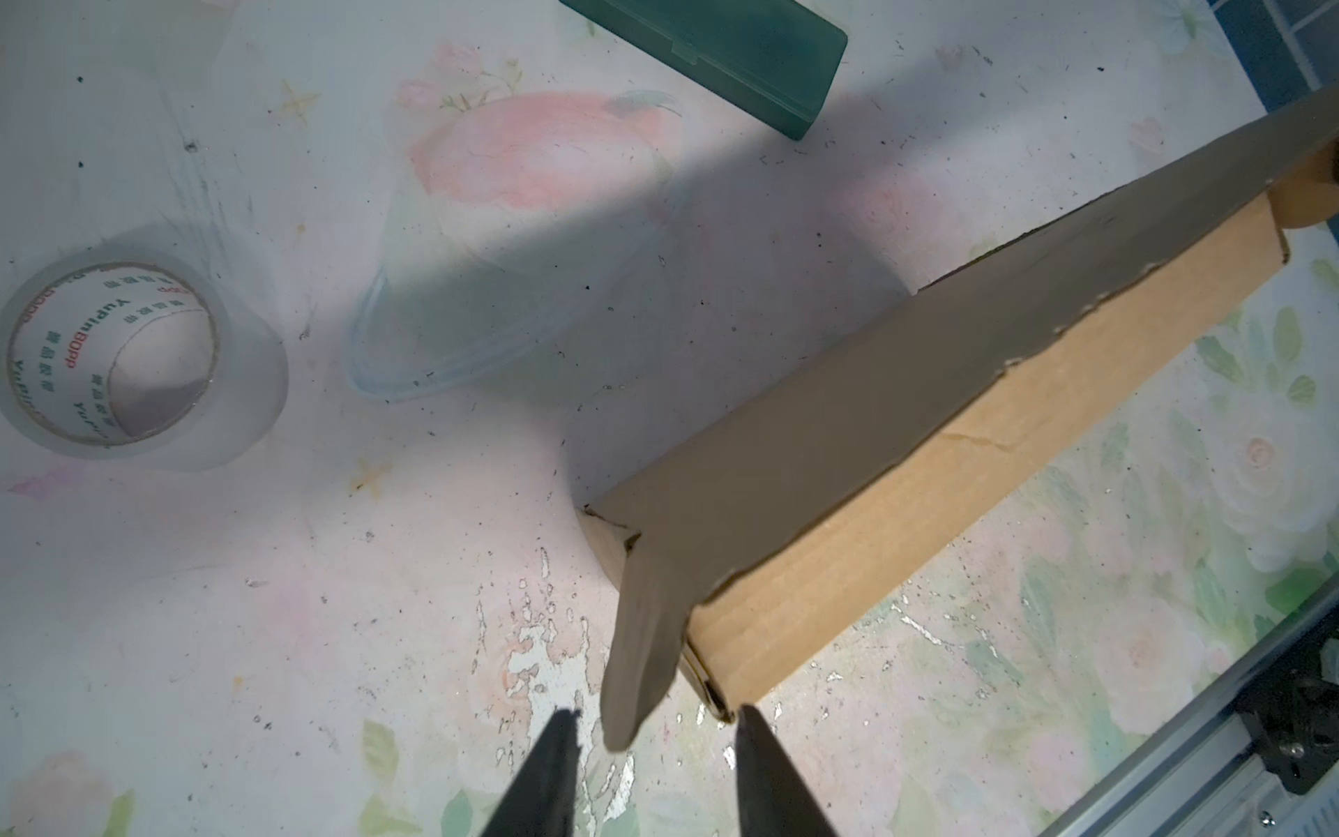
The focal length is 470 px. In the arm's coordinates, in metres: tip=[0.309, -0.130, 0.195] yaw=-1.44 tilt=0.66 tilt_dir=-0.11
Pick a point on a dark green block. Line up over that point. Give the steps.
Dark green block: pixel (760, 50)
Going straight down, the gripper lands at: (589, 607)
Gap right in the picture ≈ 0.110 m
Gap up in the picture ≈ 0.344 m
Picture right, in the arm's axes = (cos(yaw), sin(yaw)) = (cos(-1.44), sin(-1.44)) = (0.130, -0.991)
Picture up, in the arm's axes = (-sin(yaw), cos(yaw)) = (0.991, 0.130)
Move = gap right × picture right + gap up × picture up = 0.110 × (0.130, -0.991) + 0.344 × (0.991, 0.130) = (0.355, -0.064) m
New position = tip + move = (0.309, -0.130) + (0.355, -0.064) = (0.664, -0.194) m
Distance to move = √(0.355² + (-0.064)²) = 0.361 m
Lined up already (within 0.02 m)? 0.361 ≥ 0.02, so no
